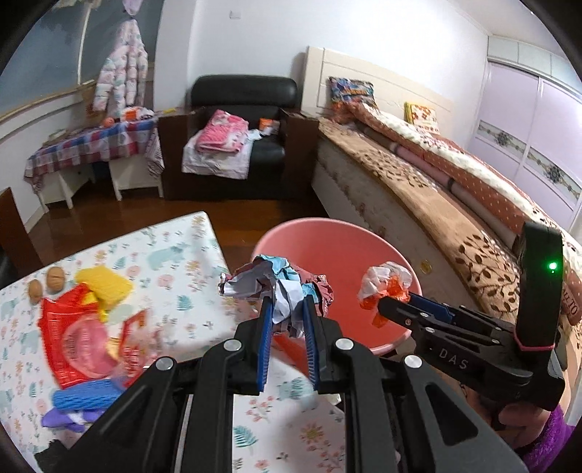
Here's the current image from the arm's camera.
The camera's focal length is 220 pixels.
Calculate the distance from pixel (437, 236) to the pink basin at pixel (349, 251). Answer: 27.9 centimeters
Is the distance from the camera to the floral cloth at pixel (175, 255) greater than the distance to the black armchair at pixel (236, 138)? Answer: no
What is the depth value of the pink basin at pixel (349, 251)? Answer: 36.8 centimeters
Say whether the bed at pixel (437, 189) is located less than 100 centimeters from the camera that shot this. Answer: yes
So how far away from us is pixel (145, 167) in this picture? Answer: 112.2 centimeters
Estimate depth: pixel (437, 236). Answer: 46.1 centimeters
